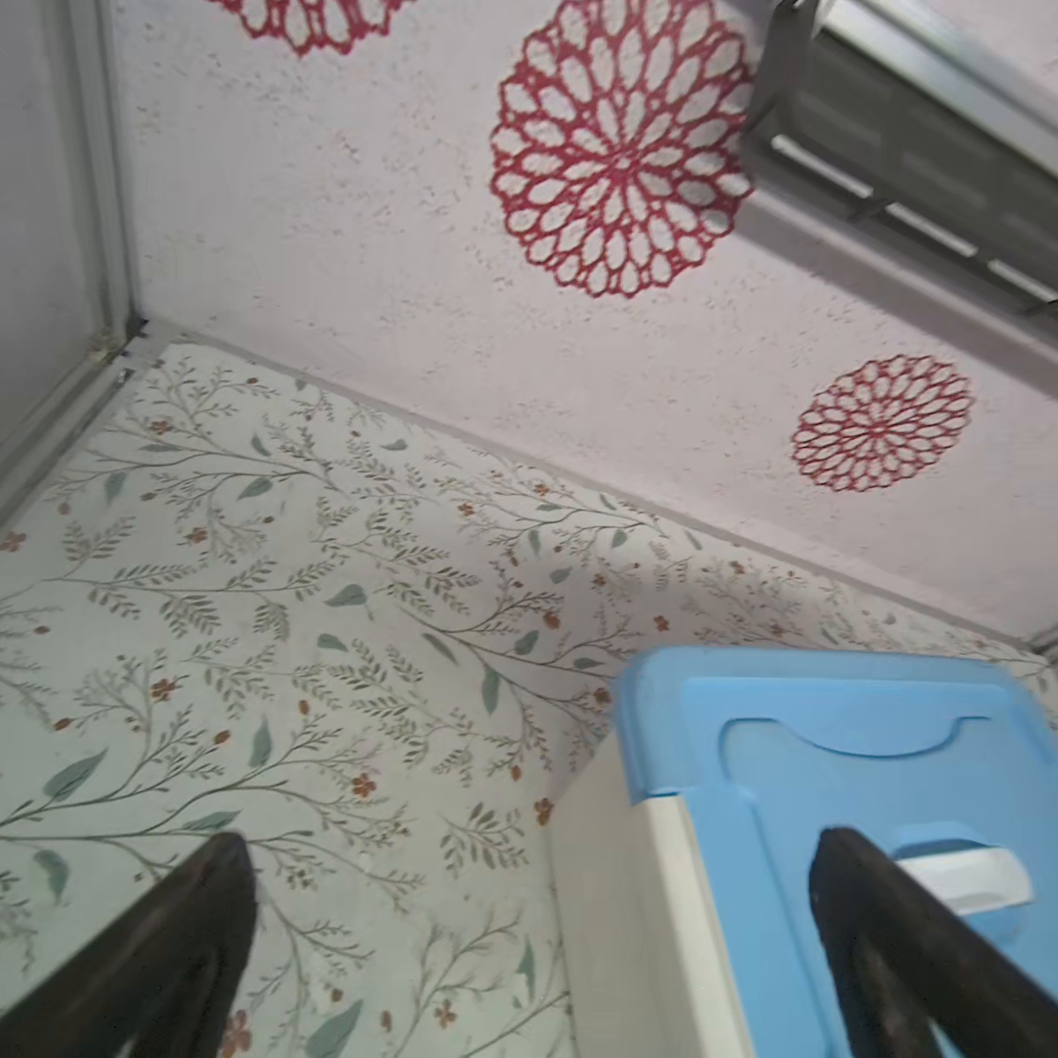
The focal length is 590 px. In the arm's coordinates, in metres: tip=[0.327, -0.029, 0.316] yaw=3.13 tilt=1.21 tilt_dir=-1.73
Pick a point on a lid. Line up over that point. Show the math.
Lid: at (793, 743)
Spot straight below the gripper: (320, 1016)
Error right in the image ≈ 0.199 m
Error up in the image ≈ 0.097 m
Image right, in the arm's axes = (cos(yaw), sin(yaw)) = (cos(3.13), sin(3.13)) = (-1.000, 0.012)
Image up, in the arm's axes = (-sin(yaw), cos(yaw)) = (-0.012, -1.000)
Move = error right × image right + error up × image up = 0.199 × (-1.000, 0.012) + 0.097 × (-0.012, -1.000) = (-0.200, -0.095) m
New position = tip + move = (0.327, -0.029) + (-0.200, -0.095) = (0.127, -0.124) m
Distance to move = √((-0.200)² + (-0.095)²) = 0.221 m
Lined up already (within 0.02 m)? 0.221 ≥ 0.02, so no
